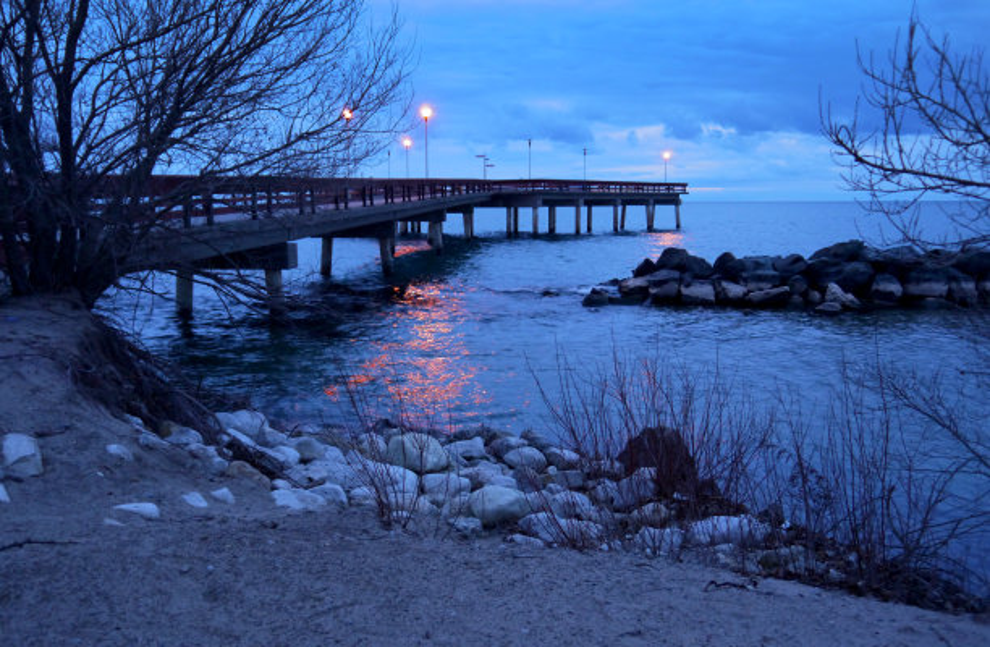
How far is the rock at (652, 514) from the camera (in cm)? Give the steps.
Edges: (629, 515), (671, 514)
True size ≈ 32.1 cm
Size in the image = √((671 - 629)² + (515 - 514)²) = 42 px
Focal length ≈ 790 px
Distance from the camera = focal length · true size / size in the image = 790 · 32.1 / 42 = 603.8 cm
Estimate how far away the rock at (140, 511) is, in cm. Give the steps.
Edges: (114, 506), (159, 517)
True size ≈ 28.2 cm
Size in the image = √((159 - 114)² + (517 - 506)²) = 46 px
Distance from the camera = focal length · true size / size in the image = 790 · 28.2 / 46 = 484.3 cm
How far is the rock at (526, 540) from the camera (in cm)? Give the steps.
Edges: (506, 536), (545, 546)
True size ≈ 29.2 cm
Size in the image = √((545 - 506)² + (546 - 536)²) = 40 px
Distance from the camera = focal length · true size / size in the image = 790 · 29.2 / 40 = 576.7 cm
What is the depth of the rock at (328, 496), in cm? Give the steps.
Edges: (310, 490), (347, 496)
True size ≈ 30.7 cm
Size in the image = √((347 - 310)² + (496 - 490)²) = 37 px
Distance from the camera = focal length · true size / size in the image = 790 · 30.7 / 37 = 655.5 cm
